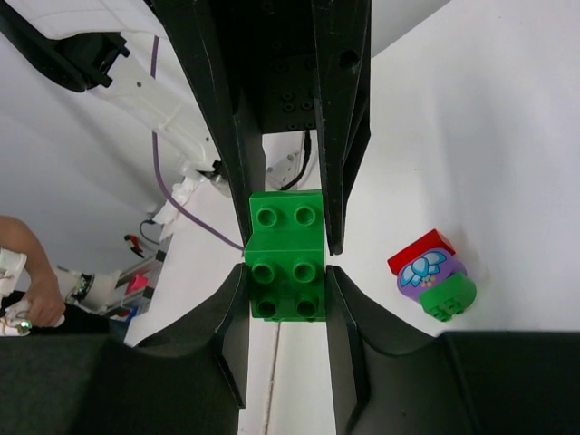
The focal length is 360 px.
the green lego near x=285, y=249 width (real)	0.031 metres
max dimension of the green lego near x=285, y=249	0.053 metres
